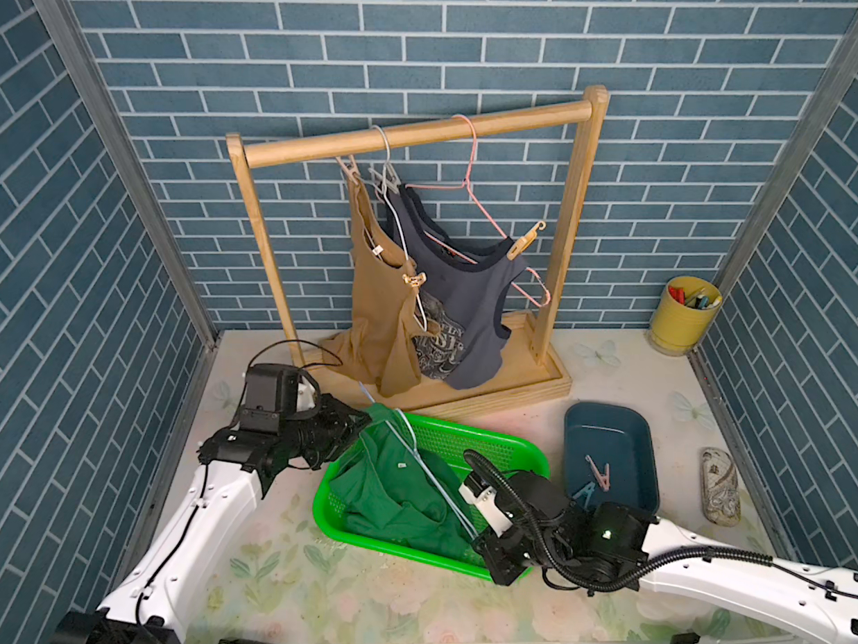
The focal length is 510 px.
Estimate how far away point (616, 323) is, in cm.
126.1
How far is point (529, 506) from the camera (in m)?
0.564
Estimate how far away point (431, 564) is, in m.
0.784
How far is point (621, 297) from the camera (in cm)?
119.5
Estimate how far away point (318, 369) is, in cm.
114.9
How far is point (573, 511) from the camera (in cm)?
58.8
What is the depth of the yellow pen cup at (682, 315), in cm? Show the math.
Physical span: about 18.3 cm
Endpoints: (663, 353), (701, 277)
Span in the image = sqrt((701 - 663)^2 + (353 - 277)^2) = 85 px
Depth = focal length * physical span / span in the image = 510 * 18.3 / 85 = 109.8 cm
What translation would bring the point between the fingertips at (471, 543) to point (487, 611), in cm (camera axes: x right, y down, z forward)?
3.2, 13.2, 6.9
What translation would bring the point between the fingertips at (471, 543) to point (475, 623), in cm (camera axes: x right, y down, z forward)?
1.1, 14.6, 5.6
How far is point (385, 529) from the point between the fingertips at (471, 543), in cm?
16.2
